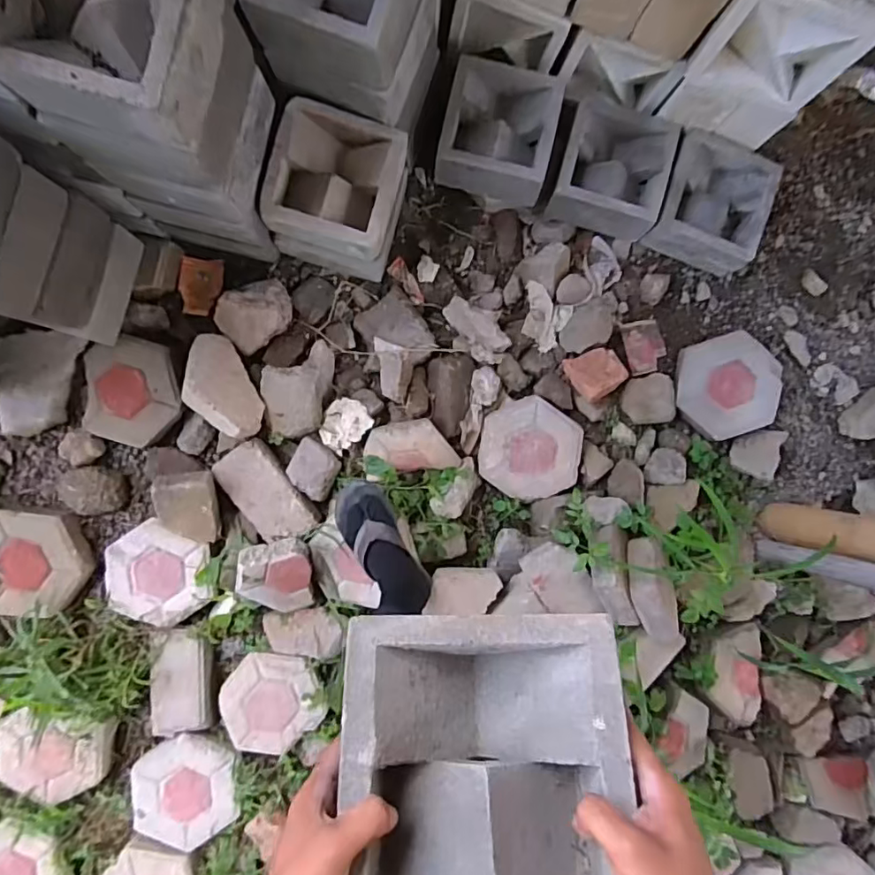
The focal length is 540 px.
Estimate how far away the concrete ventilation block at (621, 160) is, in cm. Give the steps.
Edge pixels: (634, 110), (596, 232)
Real span ≈ 25.3 cm
Span in the image = sqrt((634 - 596)^2 + (232 - 110)^2) = 128 px
Distance = focal length * real span / span in the image = 540 * 25.3 / 128 = 106.7 cm
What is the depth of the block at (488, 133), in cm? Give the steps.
Edge pixels: (519, 67), (485, 203)
Real span ≈ 26.3 cm
Span in the image = sqrt((519 - 485)^2 + (203 - 67)^2) = 140 px
Distance = focal length * real span / span in the image = 540 * 26.3 / 140 = 101.4 cm
